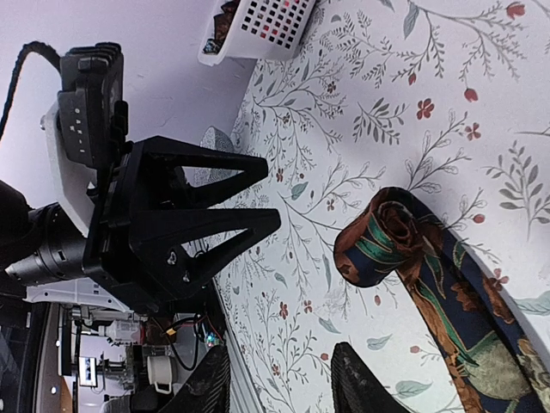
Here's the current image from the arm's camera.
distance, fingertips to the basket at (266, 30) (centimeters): 35
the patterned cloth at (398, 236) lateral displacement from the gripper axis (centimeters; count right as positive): 7
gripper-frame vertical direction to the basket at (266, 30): up
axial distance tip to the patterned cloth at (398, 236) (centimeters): 7
